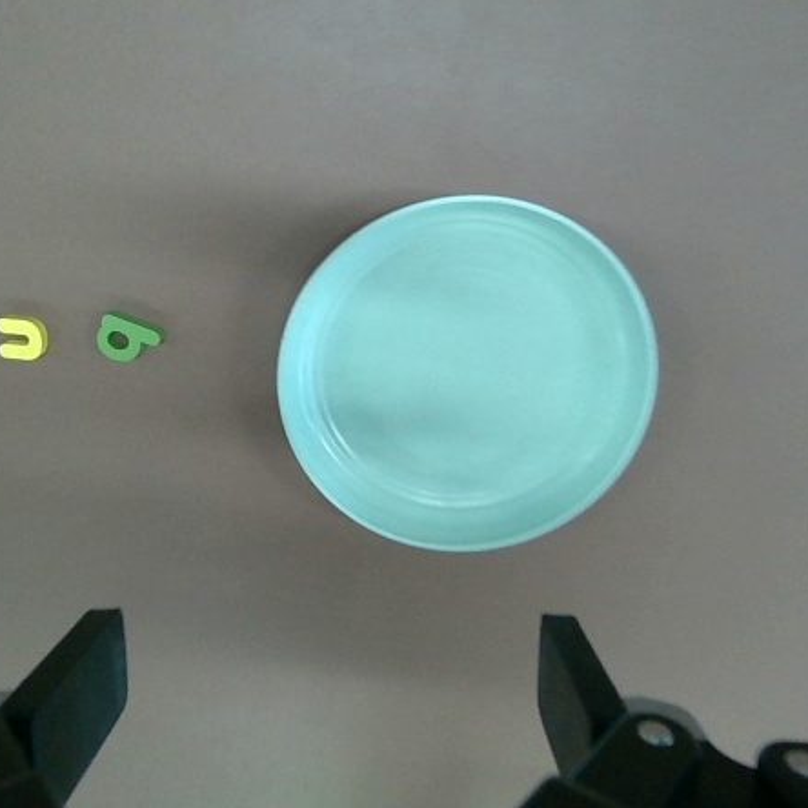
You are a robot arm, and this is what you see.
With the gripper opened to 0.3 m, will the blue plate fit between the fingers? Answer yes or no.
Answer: yes
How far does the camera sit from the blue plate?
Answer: 0.388 m
